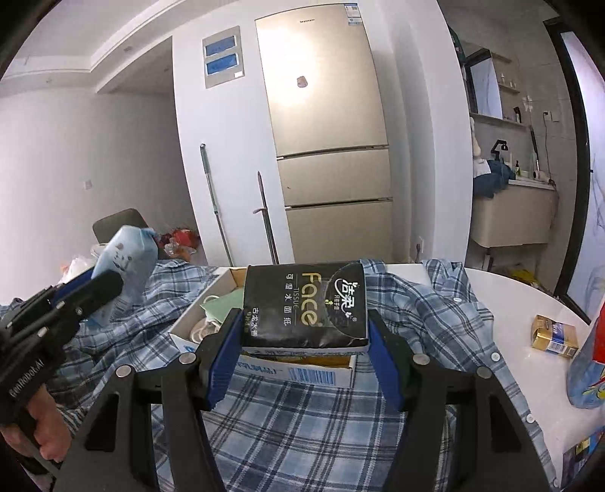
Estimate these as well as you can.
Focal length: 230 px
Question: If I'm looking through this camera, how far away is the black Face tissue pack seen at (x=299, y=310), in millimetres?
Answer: 111mm.

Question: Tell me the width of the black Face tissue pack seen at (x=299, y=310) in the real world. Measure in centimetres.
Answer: 6.1cm.

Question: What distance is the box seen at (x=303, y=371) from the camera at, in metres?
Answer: 0.214m.

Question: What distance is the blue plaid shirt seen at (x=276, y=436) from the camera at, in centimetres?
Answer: 17.0cm.

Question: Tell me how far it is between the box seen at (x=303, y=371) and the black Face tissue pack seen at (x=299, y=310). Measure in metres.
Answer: 0.138m.

